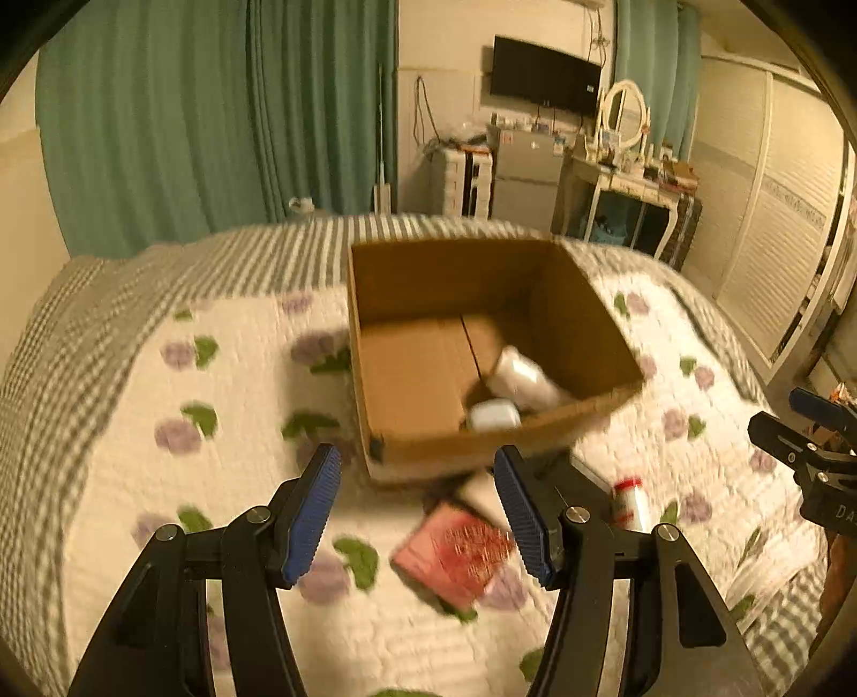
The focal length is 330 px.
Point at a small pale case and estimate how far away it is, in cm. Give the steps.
Location: (493, 415)
Opposite edges: (466, 418), (518, 412)
Size in pixels = sqrt((518 - 466)^2 + (418 - 412)^2) = 52 px
Physical size ≈ 4.7 cm
Distance from the camera = focal length * physical size / size in pixels = 330 * 4.7 / 52 = 29.8 cm
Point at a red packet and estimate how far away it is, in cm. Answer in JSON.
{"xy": [456, 555], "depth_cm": 20.6}
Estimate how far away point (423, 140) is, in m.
1.683
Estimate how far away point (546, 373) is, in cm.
33.6
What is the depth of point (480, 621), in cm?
18.3
